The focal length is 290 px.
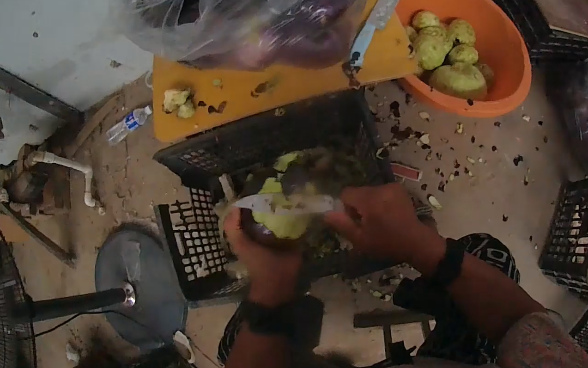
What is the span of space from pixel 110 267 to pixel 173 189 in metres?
0.375

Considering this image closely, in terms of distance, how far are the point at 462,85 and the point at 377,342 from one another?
738mm

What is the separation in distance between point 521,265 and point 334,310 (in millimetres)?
616

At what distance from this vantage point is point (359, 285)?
0.742m

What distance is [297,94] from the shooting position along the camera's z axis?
546 millimetres

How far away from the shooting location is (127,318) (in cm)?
74.8

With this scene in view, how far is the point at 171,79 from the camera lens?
58.9 centimetres

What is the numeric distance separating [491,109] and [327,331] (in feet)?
2.409

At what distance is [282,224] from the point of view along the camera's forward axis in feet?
0.956

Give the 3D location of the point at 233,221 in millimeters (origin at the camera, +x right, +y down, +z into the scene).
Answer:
(-66, 41, 302)

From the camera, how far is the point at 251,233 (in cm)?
29.8

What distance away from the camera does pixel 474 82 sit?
611 mm

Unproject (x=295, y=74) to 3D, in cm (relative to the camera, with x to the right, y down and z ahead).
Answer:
(0.1, -22.2, 55.0)

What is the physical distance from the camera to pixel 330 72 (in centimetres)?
54.3

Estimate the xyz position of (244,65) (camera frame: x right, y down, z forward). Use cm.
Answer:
(-8.4, -19.4, 43.3)

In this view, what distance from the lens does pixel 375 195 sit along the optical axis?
0.294 meters

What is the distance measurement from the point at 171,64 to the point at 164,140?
190 mm

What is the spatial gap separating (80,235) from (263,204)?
1025 millimetres
